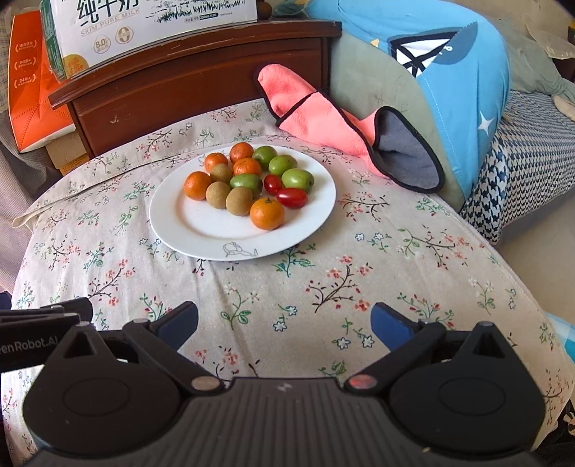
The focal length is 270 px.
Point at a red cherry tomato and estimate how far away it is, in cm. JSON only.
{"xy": [294, 198], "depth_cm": 26.4}
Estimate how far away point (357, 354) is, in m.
0.176
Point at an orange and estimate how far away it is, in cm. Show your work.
Location: (266, 213)
Endpoints: (249, 213), (284, 213)
Apparent size = 284 - 249 = 35 px
True size: about 3.2 cm
Distance from the camera = focal length * true size / apparent size = 270 * 3.2 / 35 = 24.7 cm
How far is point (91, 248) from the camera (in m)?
0.262
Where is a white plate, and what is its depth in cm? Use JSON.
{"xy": [194, 229], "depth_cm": 25.7}
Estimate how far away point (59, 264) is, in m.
0.247
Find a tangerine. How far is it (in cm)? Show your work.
Location: (242, 149)
Endpoints: (229, 155), (252, 147)
Apparent size = sqrt((252 - 229)^2 + (155 - 147)^2) = 24 px
True size: about 3.0 cm
Distance from the camera = focal length * true size / apparent size = 270 * 3.0 / 24 = 33.8 cm
